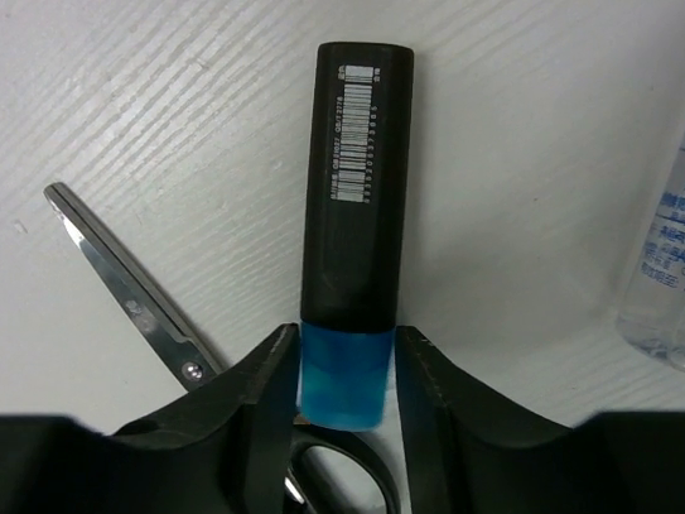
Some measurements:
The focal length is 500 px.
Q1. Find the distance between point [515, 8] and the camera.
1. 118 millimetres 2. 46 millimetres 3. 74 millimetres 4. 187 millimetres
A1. 1

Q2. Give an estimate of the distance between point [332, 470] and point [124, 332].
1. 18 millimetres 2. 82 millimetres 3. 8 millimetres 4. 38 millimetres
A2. 2

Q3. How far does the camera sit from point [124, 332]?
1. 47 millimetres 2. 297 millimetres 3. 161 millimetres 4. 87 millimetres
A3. 3

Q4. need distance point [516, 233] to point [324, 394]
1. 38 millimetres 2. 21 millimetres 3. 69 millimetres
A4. 3

